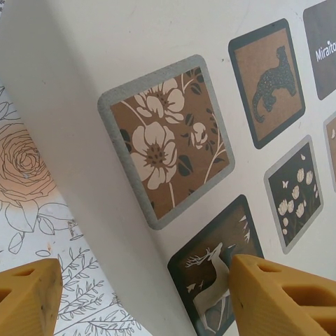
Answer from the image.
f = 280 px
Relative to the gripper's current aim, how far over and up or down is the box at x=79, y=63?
left 15 mm, up 66 mm
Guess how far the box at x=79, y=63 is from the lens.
about 63 mm
